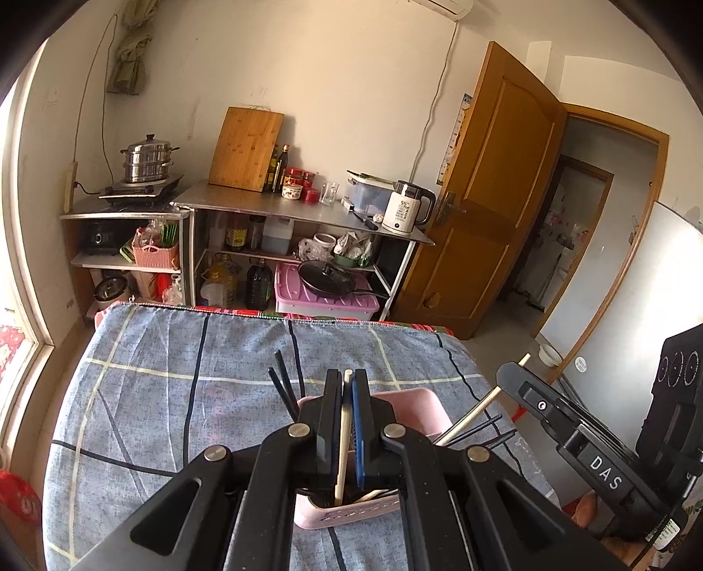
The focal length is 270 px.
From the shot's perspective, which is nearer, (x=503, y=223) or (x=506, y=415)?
(x=506, y=415)

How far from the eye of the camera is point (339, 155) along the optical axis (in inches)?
52.59

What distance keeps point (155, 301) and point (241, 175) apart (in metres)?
0.857

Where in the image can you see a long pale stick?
(481,406)

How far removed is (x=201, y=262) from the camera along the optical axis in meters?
1.223

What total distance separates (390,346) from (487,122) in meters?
1.304

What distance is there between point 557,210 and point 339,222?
317.8 cm

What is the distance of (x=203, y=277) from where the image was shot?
49.81 inches

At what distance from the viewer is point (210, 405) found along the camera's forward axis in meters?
0.319

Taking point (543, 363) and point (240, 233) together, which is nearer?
point (240, 233)

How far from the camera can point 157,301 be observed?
50.19 inches

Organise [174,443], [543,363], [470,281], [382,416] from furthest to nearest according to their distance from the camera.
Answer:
[543,363] → [470,281] → [174,443] → [382,416]

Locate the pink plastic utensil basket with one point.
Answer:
(352, 512)

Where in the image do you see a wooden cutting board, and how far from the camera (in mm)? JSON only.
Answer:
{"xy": [246, 149], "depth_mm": 1144}

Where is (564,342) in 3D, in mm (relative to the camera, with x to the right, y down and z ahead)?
(2184, 357, 2077)

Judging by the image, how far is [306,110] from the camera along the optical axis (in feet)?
3.746

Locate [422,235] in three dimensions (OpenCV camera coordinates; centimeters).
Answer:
(37.0, -36.1, 129.0)

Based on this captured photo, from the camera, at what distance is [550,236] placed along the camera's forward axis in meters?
2.740

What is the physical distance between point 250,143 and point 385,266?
1038mm

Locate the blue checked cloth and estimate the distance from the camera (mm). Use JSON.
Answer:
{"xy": [145, 395], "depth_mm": 287}

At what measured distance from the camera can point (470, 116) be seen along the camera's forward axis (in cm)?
99.3
